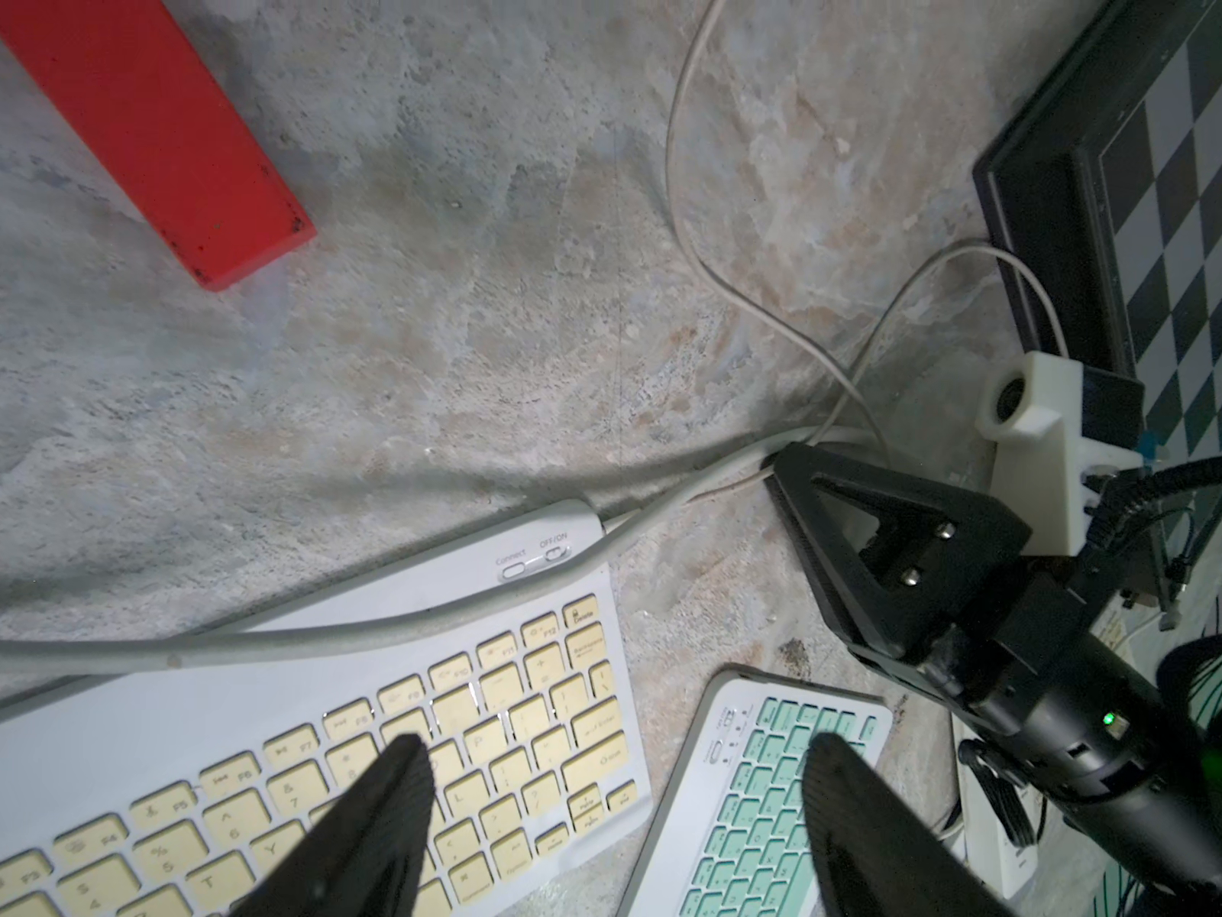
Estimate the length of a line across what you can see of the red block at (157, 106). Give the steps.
Actual size ≈ 2.9 cm
Edge pixels: (95, 156), (206, 68)
Size in the image = √((206 − 95)² + (156 − 68)²) = 142 px
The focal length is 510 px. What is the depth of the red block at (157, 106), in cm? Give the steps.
Depth = focal length × actual size / size in the image = 510 × 2.9 / 142 = 10.4 cm
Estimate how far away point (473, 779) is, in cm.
19.3
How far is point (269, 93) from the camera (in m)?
0.131
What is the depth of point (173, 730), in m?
0.148
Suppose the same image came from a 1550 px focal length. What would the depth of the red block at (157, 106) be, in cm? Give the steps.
Depth = focal length × actual size / size in the image = 1550 × 2.9 / 142 = 31.7 cm
